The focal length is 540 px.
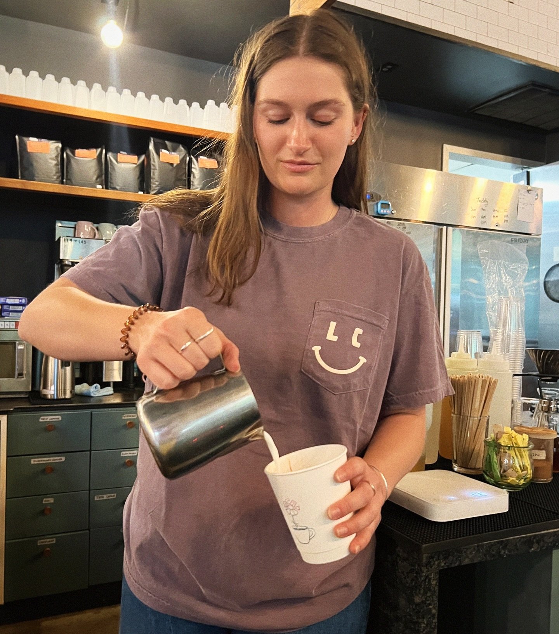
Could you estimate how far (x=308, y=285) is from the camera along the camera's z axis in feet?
2.93

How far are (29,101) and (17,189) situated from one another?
1.36ft

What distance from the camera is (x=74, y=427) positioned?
240 centimetres

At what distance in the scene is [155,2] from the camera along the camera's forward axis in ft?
8.87

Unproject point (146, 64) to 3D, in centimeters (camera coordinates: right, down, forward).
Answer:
(-79, -149, 322)

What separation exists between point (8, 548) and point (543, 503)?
7.12 feet

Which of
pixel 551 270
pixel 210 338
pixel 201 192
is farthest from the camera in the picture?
pixel 551 270

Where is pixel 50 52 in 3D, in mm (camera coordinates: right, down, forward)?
(-1262, -1459, 2990)

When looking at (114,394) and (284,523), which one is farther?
(114,394)

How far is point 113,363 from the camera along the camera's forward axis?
111 inches

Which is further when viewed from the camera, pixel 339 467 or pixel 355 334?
pixel 355 334

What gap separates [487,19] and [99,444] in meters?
2.64

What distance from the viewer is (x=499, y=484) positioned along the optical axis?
3.63ft

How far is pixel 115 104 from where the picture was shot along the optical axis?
281 cm

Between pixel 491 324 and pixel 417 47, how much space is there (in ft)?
5.63

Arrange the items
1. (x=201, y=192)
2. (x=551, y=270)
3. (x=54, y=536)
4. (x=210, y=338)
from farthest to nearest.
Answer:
(x=551, y=270)
(x=54, y=536)
(x=201, y=192)
(x=210, y=338)

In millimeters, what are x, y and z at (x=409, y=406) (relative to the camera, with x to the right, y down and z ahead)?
(226, 156, 946)

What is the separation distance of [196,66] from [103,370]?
1.93 metres

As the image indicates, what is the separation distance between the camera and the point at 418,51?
271 cm

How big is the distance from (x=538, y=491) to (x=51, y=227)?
277 centimetres

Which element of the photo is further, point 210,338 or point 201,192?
point 201,192

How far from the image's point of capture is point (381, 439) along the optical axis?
3.01ft

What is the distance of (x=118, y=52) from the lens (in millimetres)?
3141
